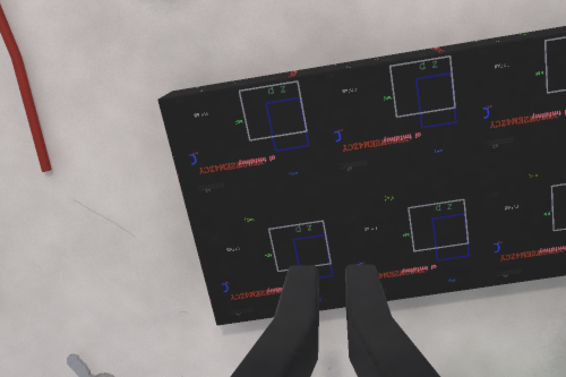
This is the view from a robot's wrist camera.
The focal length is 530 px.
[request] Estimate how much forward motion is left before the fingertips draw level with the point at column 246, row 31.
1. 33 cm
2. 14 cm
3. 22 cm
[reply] 2
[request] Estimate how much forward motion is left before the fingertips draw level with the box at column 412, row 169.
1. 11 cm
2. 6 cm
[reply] 1
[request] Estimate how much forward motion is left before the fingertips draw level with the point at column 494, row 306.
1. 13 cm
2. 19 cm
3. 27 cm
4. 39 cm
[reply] 1
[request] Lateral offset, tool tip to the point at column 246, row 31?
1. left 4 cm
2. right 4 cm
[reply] 1
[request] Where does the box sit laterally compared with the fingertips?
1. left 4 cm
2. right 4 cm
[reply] 2
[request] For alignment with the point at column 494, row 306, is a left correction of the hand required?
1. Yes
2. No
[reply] 2
